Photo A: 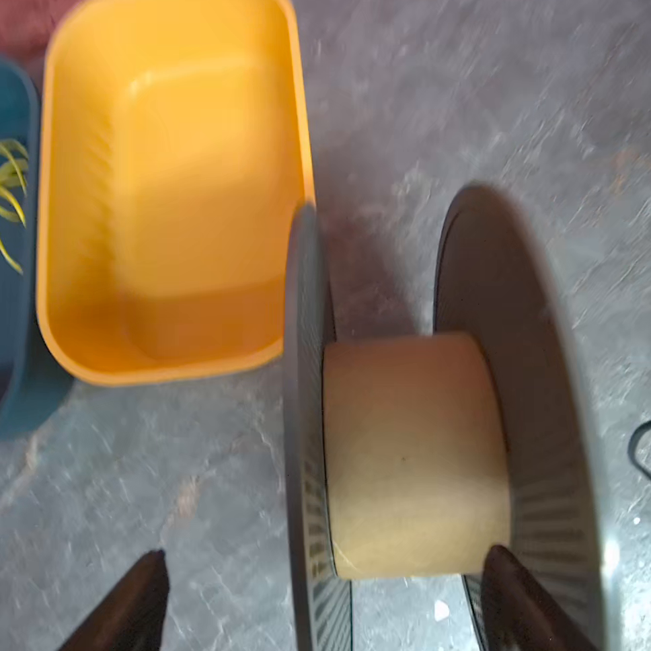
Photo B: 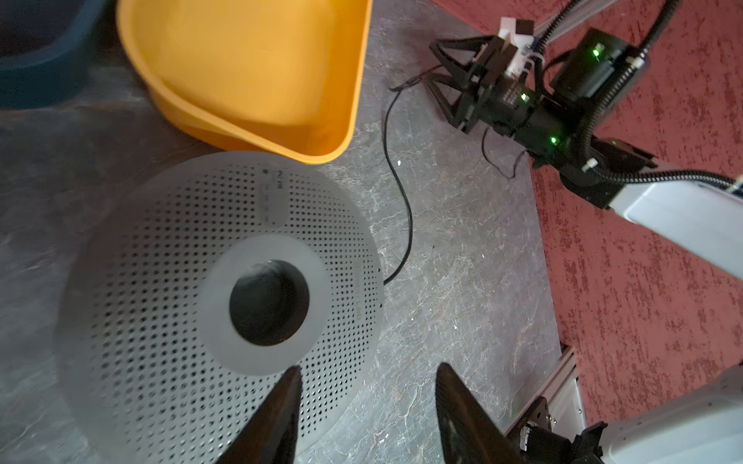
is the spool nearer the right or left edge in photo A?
right
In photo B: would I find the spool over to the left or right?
left
